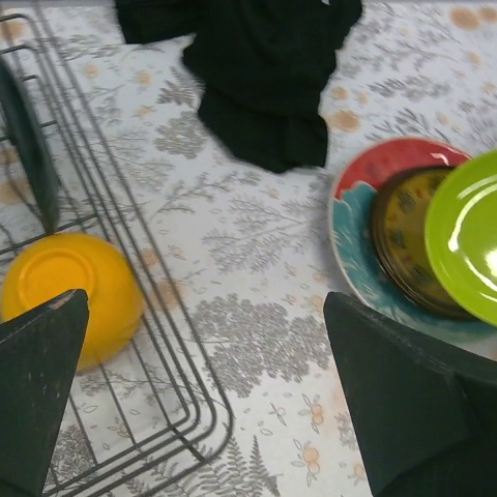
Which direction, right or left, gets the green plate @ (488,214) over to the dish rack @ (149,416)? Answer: left
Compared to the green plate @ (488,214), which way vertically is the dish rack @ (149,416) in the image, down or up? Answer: down
